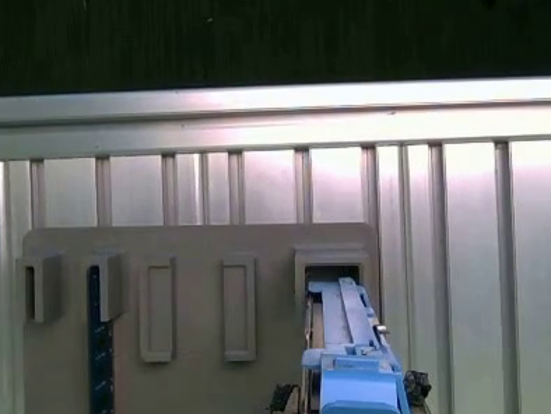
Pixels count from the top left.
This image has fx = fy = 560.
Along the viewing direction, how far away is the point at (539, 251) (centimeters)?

The point at (539, 251) sits about 32.1 cm away.

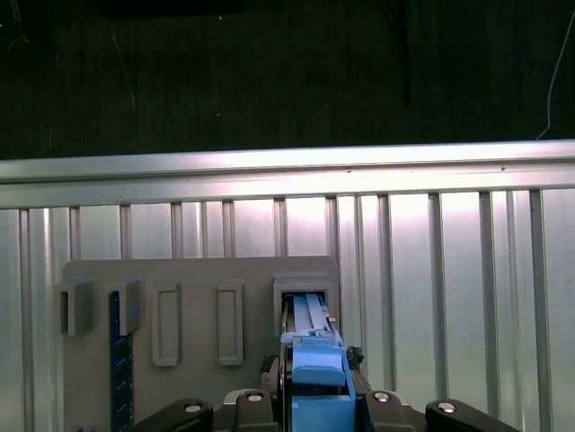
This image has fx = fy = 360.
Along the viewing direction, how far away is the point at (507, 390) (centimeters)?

The point at (507, 390) sits about 27.2 cm away.

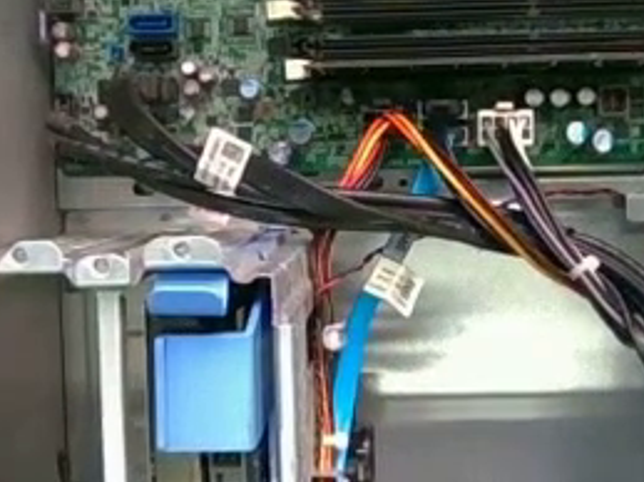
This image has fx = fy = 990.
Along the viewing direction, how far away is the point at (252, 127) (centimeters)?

The point at (252, 127) sits about 35.4 cm away.

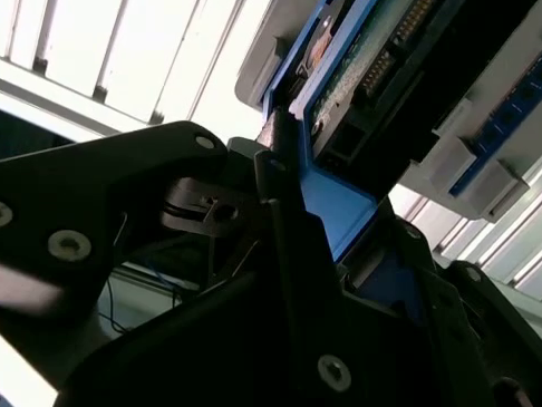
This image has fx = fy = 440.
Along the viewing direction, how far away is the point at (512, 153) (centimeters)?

The point at (512, 153) sits about 29.5 cm away.

